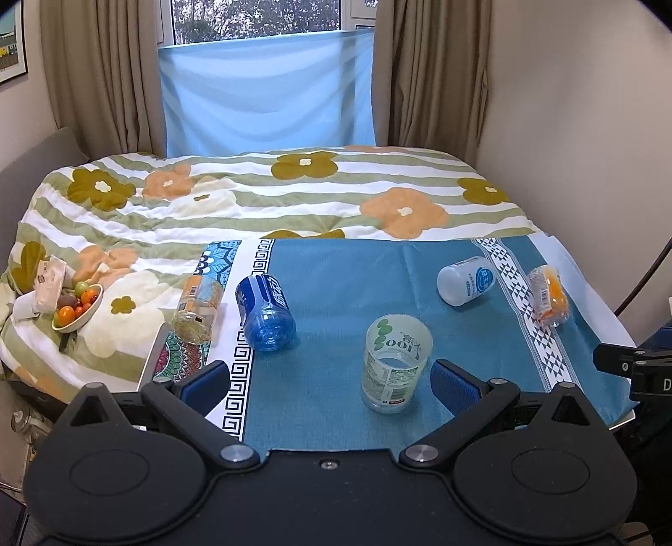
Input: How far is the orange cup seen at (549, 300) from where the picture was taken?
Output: 38.5 cm
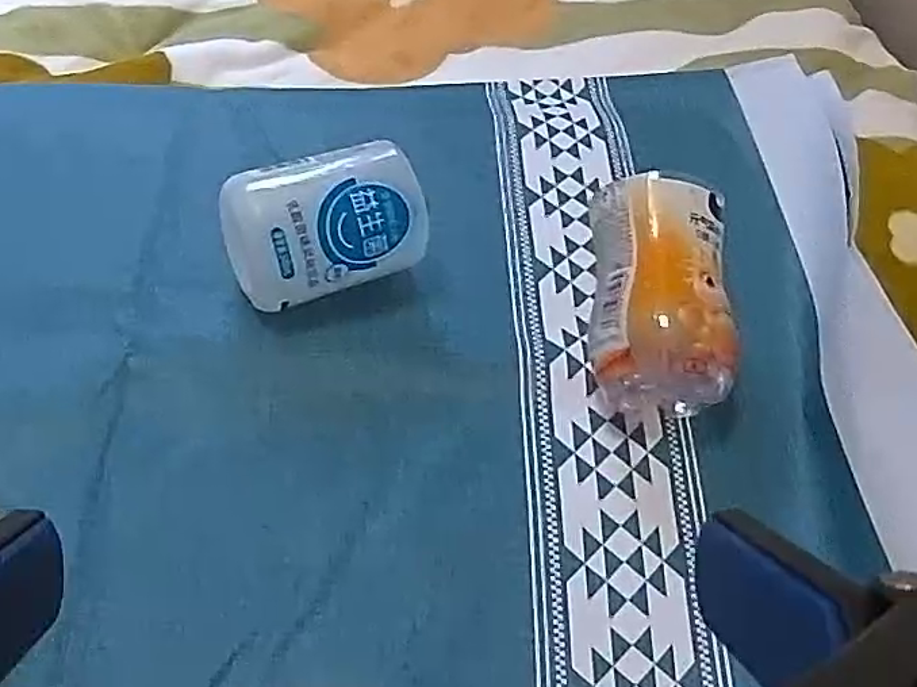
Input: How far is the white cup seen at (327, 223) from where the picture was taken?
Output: 40.8 cm
